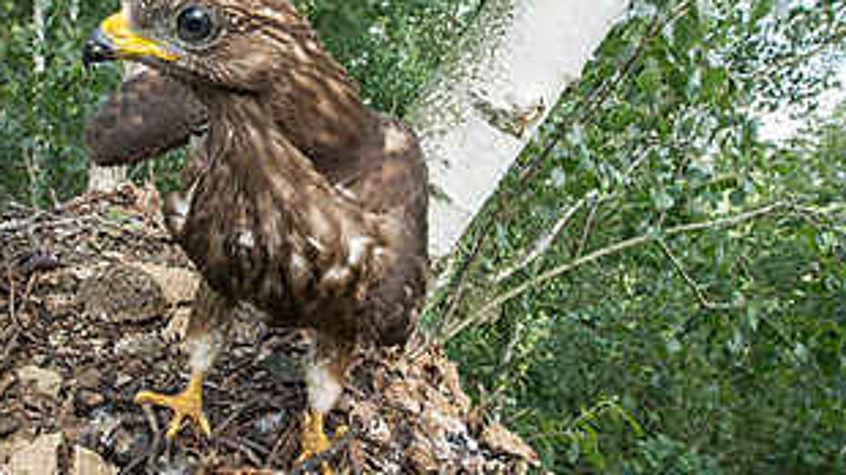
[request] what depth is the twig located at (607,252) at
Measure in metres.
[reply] 0.845
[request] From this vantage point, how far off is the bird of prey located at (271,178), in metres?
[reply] 0.453
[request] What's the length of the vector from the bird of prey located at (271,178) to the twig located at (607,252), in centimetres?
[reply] 55.3
